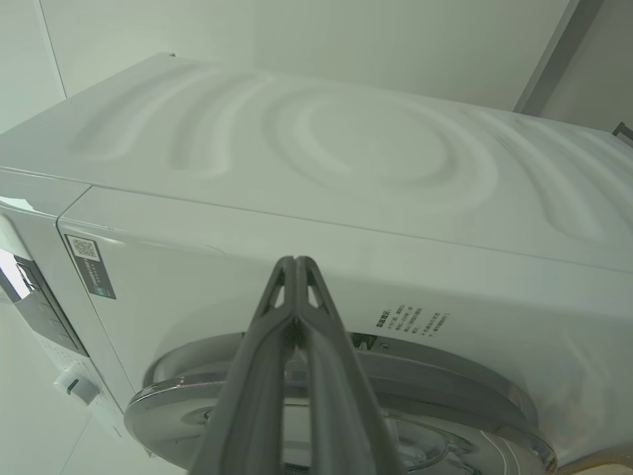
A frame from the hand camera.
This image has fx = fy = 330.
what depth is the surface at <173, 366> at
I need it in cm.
26.0 cm.
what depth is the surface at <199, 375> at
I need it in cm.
23.8 cm.
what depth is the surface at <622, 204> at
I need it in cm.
37.9 cm.
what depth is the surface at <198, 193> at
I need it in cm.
24.0 cm.
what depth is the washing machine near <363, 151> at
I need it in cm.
35.8 cm.
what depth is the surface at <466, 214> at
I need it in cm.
29.5 cm.
